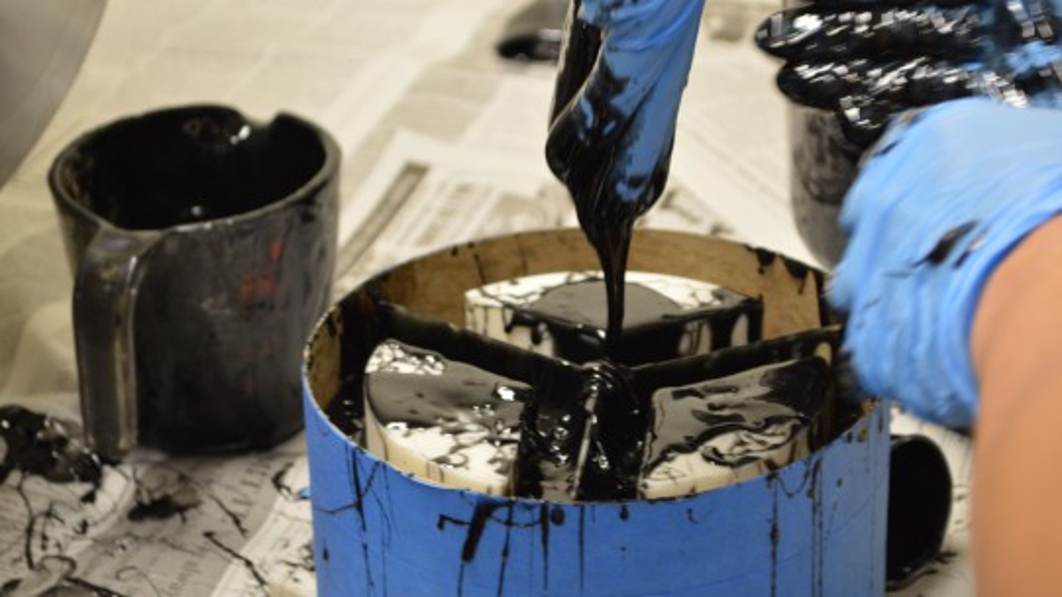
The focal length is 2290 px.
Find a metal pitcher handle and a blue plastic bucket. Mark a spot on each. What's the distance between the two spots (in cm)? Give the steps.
Metal pitcher handle: pixel (108, 338), depth ≈ 116.0 cm
Blue plastic bucket: pixel (587, 541), depth ≈ 94.3 cm
Gap in the image plane ≈ 25.3 cm
Depth gap = 116.0 - 94.3 = 21.7 cm
Total distance = sqrt(gap in the image plane^2 + depth gap^2) = sqrt(25.3^2 + 21.7^2) = 33.3 cm
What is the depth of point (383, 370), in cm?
107.5
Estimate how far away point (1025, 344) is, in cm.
80.3
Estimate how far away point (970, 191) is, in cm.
88.8
